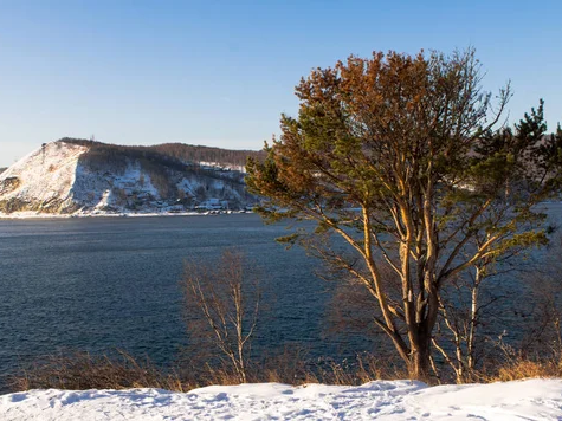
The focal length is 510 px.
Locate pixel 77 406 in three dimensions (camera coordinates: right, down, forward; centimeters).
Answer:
(-340, 327, 850)

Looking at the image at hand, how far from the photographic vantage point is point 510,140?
12.4 meters

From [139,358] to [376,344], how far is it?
11416 millimetres

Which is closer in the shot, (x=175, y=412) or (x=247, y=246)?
(x=175, y=412)

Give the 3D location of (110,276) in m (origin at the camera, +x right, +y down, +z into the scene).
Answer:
(-16.24, 6.26, 48.52)

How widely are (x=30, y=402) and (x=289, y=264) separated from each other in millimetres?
40317

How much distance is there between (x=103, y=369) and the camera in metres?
12.9

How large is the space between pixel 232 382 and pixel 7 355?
18096 millimetres

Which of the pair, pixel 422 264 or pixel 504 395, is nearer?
pixel 504 395

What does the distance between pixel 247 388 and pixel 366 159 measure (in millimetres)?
6011

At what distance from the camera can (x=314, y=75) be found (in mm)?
12436

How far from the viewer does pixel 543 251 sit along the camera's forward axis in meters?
47.2

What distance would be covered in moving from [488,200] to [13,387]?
18.7 meters

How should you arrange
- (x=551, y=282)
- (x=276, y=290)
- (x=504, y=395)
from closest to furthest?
(x=504, y=395), (x=551, y=282), (x=276, y=290)

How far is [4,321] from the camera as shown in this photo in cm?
3185

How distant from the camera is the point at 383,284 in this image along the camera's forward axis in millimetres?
23291

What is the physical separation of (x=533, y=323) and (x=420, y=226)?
17191mm

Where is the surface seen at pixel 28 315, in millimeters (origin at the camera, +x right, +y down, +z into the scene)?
(-16552, 6878, 33427)

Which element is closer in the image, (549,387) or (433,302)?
(549,387)

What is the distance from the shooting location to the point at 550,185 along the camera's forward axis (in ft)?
40.2

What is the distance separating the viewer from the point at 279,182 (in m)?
13.7

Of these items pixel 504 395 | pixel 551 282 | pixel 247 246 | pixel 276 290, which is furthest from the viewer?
pixel 247 246

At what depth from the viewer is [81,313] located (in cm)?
3358
